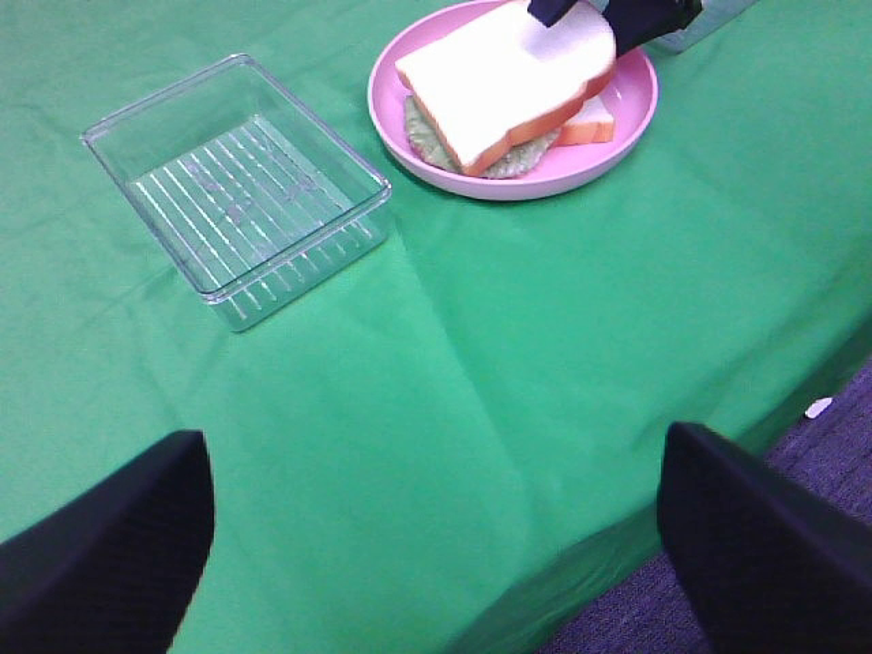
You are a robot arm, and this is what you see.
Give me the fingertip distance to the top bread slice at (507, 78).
385 millimeters

